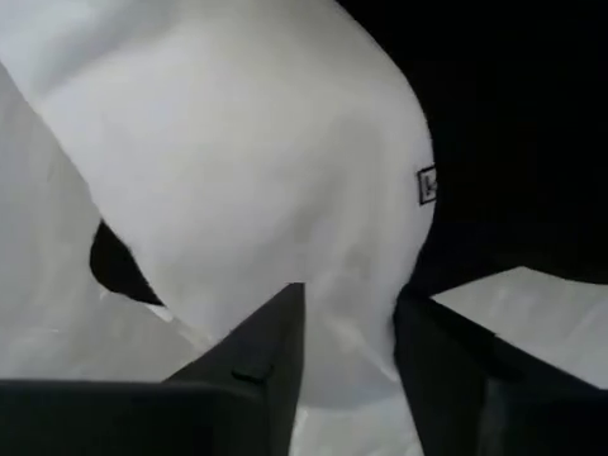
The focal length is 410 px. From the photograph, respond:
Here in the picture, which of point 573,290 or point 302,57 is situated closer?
point 302,57

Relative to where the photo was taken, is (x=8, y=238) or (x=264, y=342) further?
(x=8, y=238)

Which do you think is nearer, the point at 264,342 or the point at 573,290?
the point at 264,342

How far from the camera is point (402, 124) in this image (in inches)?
4.49

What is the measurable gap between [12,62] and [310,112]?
0.268 feet

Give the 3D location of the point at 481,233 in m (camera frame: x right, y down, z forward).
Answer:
(0.060, 0.002, 0.139)

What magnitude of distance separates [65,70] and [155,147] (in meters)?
0.031

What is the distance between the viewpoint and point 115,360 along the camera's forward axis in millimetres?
138

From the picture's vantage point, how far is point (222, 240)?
117 mm

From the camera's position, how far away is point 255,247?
117mm

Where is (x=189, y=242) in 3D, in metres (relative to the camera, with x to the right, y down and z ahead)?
(-0.033, 0.004, 0.117)

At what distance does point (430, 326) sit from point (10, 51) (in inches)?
4.91

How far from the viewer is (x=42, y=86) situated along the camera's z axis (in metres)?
0.110

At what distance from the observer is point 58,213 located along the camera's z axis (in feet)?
0.409

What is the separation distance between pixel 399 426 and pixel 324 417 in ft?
0.096

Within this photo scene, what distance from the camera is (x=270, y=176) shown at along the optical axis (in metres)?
0.113

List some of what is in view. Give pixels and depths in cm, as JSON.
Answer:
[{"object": "black cloth", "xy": [574, 127], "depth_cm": 13.4}, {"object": "small tag", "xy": [427, 186], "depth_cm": 11.7}]

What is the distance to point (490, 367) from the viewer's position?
0.062 m
